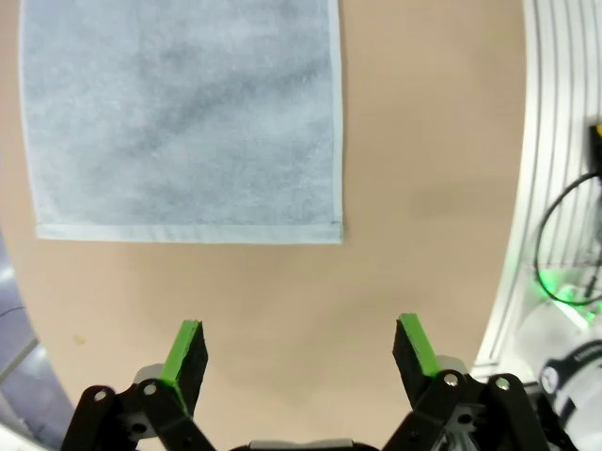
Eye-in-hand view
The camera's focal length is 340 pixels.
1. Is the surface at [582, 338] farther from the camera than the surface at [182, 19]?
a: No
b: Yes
b
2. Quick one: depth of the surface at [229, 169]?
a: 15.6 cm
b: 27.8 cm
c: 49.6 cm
b
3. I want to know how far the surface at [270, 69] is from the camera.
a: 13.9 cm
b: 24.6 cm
b
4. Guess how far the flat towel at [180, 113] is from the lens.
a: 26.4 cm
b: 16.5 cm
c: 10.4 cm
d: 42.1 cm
a
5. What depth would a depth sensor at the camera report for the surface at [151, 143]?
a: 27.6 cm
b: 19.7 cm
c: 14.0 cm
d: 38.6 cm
a
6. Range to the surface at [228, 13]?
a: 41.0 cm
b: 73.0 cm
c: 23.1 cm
c
